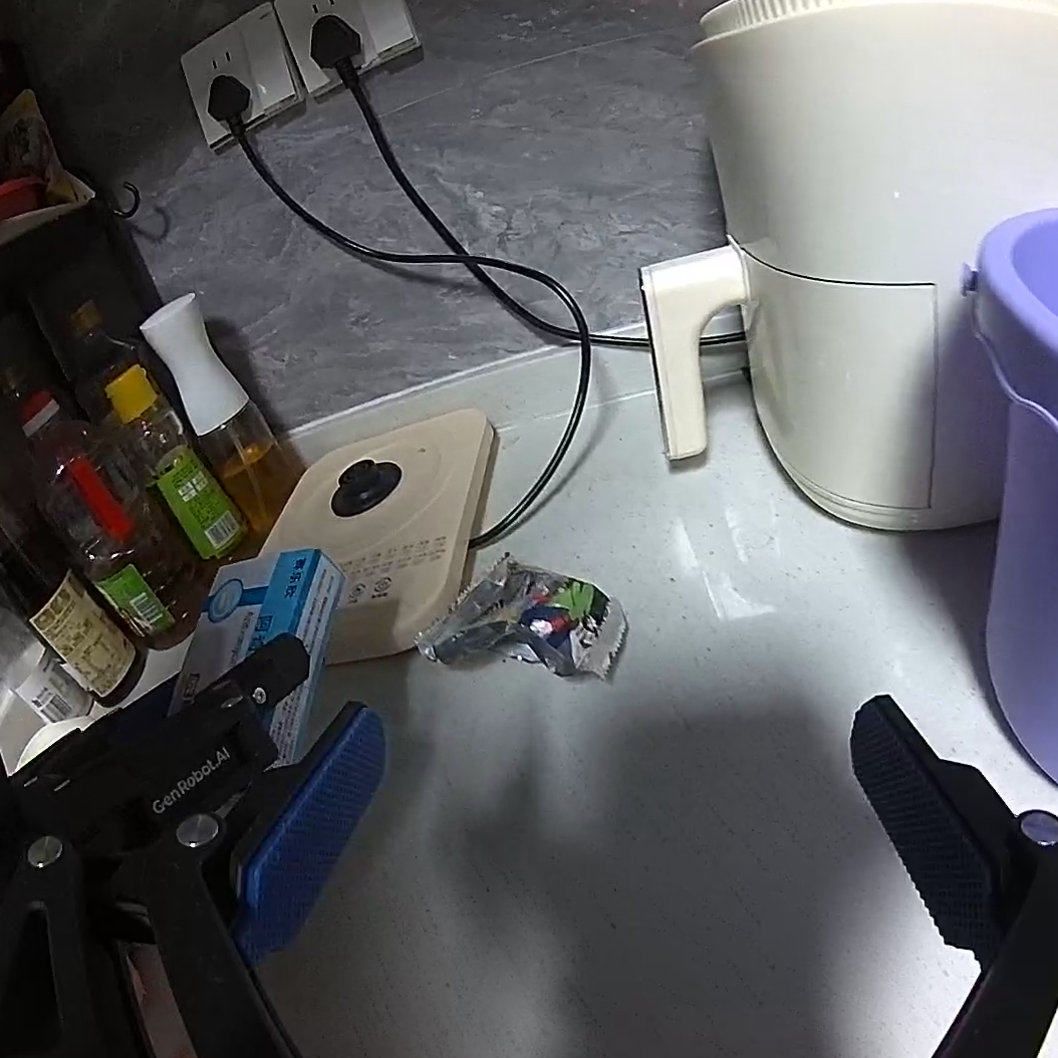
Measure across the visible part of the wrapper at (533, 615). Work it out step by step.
Physical size ≈ 8.3 cm
Opposite edges: (453, 608), (626, 625)
Size in the image = √((626 - 453)² + (625 - 608)²) = 174 px
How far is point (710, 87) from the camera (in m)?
0.225
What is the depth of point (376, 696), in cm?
30.4
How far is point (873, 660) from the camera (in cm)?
24.7
